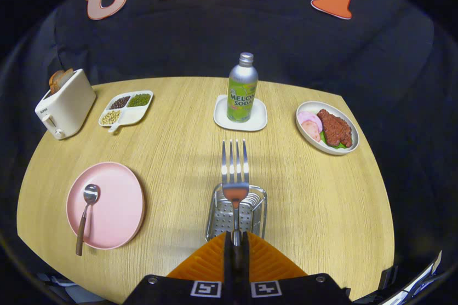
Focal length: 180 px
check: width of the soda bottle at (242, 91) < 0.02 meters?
No
